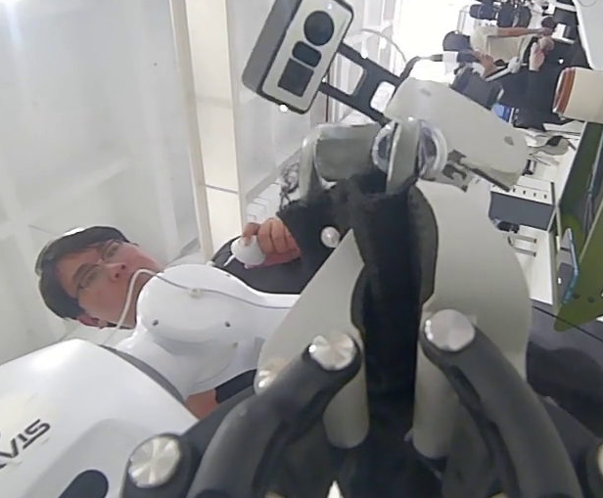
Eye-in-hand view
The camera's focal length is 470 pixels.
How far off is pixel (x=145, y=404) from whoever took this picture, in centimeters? 40.9 centimeters
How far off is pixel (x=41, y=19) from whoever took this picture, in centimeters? 364.4 centimeters
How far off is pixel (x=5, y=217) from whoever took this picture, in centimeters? 385.8 centimeters
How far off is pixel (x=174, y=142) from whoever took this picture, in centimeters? 492.0 centimeters
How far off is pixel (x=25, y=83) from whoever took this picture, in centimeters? 370.0 centimeters
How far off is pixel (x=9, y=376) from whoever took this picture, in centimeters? 41.3 centimeters
